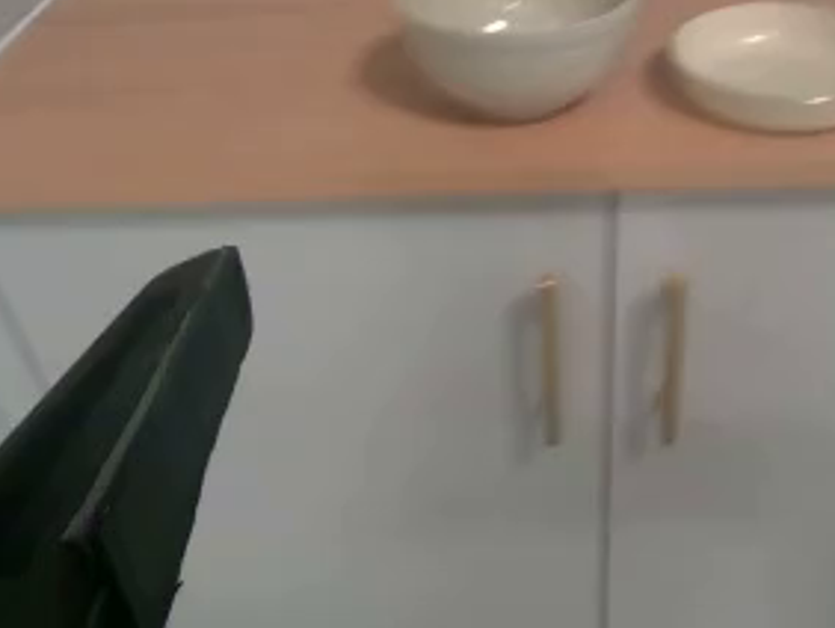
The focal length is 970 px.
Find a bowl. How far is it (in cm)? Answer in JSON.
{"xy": [519, 10], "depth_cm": 62.0}
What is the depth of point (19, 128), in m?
0.562
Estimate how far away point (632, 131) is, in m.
0.554
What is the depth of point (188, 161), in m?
0.529
